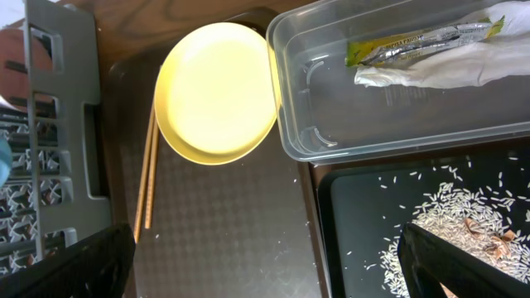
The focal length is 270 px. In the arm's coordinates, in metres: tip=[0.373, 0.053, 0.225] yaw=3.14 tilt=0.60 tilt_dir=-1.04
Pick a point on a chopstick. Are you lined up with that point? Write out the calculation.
Chopstick: at (151, 116)
Going straight down, the gripper lands at: (328, 193)
Gap right in the picture ≈ -0.254 m
Gap up in the picture ≈ 0.106 m
Picture right, in the arm's axes = (cos(yaw), sin(yaw)) = (cos(3.14), sin(3.14)) = (-1.000, 0.002)
Picture up, in the arm's axes = (-sin(yaw), cos(yaw)) = (-0.002, -1.000)
Move = gap right × picture right + gap up × picture up = -0.254 × (-1.000, 0.002) + 0.106 × (-0.002, -1.000) = (0.254, -0.107) m
New position = tip + move = (0.373, 0.053) + (0.254, -0.107) = (0.627, -0.054) m
Length of the move = √(0.254² + (-0.107)²) = 0.276 m
Lined up (within 0.02 m)? 0.276 ≥ 0.02, so no
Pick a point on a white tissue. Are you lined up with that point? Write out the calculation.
White tissue: at (475, 63)
Going straight down, the gripper lands at: (328, 193)
Gap right in the picture ≈ 0.142 m
Gap up in the picture ≈ 0.128 m
Picture right, in the arm's axes = (cos(yaw), sin(yaw)) = (cos(3.14), sin(3.14)) = (-1.000, 0.002)
Picture up, in the arm's axes = (-sin(yaw), cos(yaw)) = (-0.002, -1.000)
Move = gap right × picture right + gap up × picture up = 0.142 × (-1.000, 0.002) + 0.128 × (-0.002, -1.000) = (-0.142, -0.128) m
New position = tip + move = (0.373, 0.053) + (-0.142, -0.128) = (0.231, -0.075) m
Length of the move = √((-0.142)² + (-0.128)²) = 0.191 m
Lined up (within 0.02 m)? 0.191 ≥ 0.02, so no
